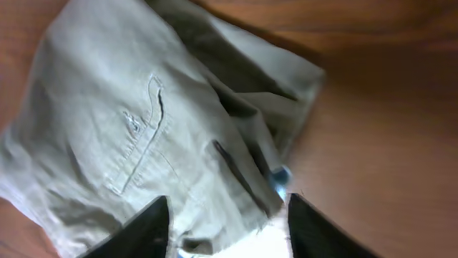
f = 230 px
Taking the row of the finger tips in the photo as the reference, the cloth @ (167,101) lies above it.
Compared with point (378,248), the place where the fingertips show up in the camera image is higher.
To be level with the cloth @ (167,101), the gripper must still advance 0.103m.
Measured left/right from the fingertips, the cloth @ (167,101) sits 0.047m left.
